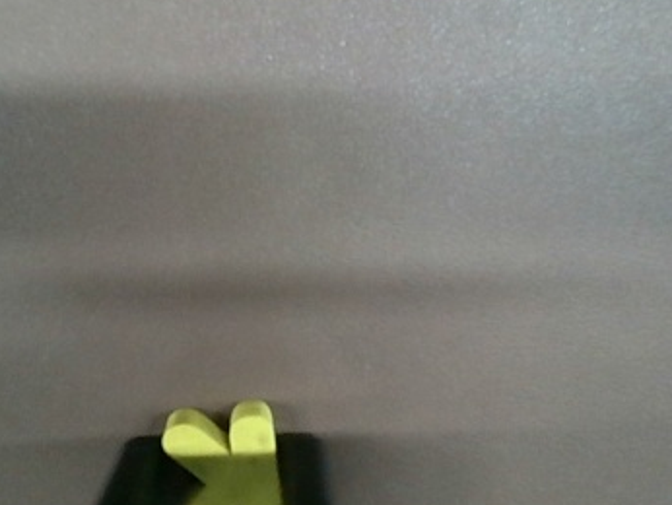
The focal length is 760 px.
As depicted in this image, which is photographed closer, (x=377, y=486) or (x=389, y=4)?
(x=389, y=4)

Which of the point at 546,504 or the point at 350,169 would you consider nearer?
the point at 350,169

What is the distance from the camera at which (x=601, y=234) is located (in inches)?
6.11

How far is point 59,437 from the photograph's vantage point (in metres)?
0.152

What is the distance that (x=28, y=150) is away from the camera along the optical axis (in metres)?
0.138

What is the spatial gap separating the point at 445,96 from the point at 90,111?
6.8 centimetres

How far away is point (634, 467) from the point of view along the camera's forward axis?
0.167m

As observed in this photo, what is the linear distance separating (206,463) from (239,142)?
6.3 cm

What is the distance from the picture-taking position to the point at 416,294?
0.154 metres

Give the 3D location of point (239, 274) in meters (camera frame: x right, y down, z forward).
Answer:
(-0.019, 0.004, 0.148)

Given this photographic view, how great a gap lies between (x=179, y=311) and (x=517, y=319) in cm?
6.8

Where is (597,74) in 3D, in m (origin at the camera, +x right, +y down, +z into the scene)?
(0.050, -0.035, 0.148)

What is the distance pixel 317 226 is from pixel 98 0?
0.060 m

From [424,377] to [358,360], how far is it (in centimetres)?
1.4

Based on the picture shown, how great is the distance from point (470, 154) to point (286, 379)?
0.058 meters

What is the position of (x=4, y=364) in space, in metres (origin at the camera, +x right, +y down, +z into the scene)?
(-0.066, 0.022, 0.147)

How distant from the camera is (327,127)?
0.473 feet

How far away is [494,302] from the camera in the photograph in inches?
6.13

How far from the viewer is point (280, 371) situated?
154 mm

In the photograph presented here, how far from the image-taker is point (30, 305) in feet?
0.476

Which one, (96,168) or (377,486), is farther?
(377,486)
